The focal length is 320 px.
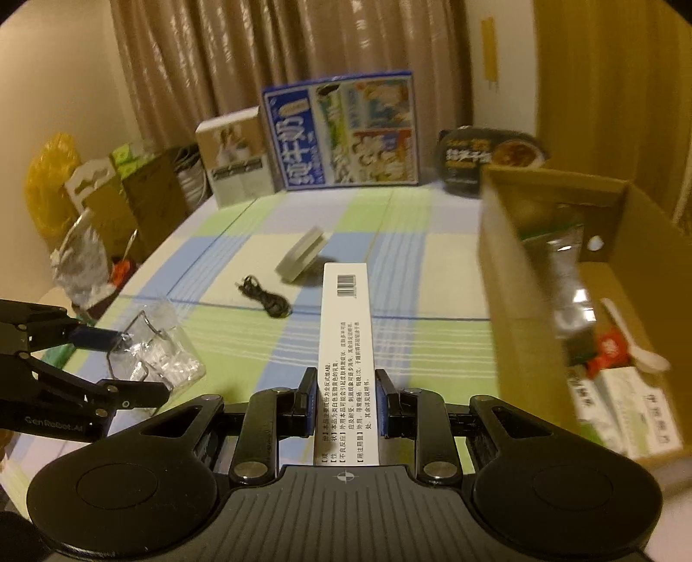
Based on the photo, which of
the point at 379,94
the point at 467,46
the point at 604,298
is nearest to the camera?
the point at 604,298

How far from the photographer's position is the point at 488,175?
292mm

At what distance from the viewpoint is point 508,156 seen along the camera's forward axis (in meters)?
0.454

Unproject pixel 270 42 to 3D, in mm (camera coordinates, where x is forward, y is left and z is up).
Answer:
(1055, 319, 1120)

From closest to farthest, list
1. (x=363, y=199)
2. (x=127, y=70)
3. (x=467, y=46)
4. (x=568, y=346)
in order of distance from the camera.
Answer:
(x=568, y=346) < (x=363, y=199) < (x=467, y=46) < (x=127, y=70)

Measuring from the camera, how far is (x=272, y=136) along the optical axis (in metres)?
0.556

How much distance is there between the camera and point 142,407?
0.587ft

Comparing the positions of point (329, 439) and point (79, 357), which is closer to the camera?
point (329, 439)

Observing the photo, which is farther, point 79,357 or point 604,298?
point 79,357

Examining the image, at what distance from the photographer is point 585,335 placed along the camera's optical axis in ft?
0.627

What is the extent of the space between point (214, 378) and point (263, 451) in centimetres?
27.6

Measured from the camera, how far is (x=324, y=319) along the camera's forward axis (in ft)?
0.465

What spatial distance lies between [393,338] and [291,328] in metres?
0.112

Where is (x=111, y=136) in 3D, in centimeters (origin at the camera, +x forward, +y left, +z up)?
(135.4, 136.4, 95.2)

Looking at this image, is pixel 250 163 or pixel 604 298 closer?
pixel 604 298

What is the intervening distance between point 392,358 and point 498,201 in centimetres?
17.4

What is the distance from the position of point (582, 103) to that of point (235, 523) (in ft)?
2.610

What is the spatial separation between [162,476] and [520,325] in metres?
0.215

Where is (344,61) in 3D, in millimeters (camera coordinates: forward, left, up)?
(1153, -3, 1055)

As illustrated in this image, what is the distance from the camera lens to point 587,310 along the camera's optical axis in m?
0.192

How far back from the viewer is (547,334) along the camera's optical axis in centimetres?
14.2

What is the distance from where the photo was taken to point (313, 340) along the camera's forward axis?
333 mm

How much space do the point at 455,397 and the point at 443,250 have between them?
0.728 feet
